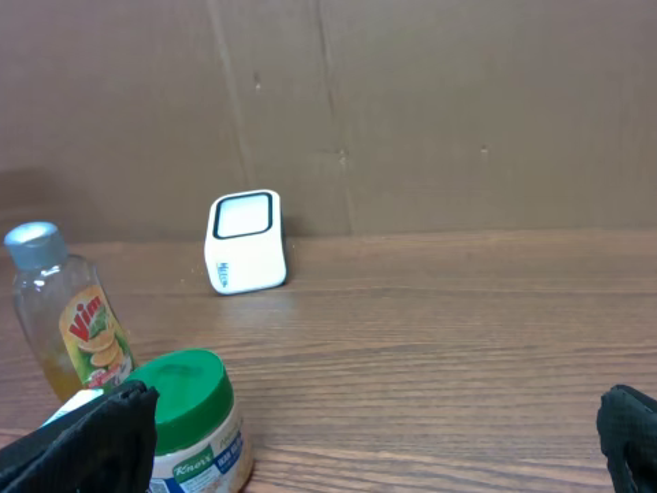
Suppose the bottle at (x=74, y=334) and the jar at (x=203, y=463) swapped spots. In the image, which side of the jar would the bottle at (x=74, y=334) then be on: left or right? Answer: Right.
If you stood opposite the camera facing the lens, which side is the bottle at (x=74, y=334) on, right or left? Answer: Right.
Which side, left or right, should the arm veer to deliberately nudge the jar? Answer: Left.
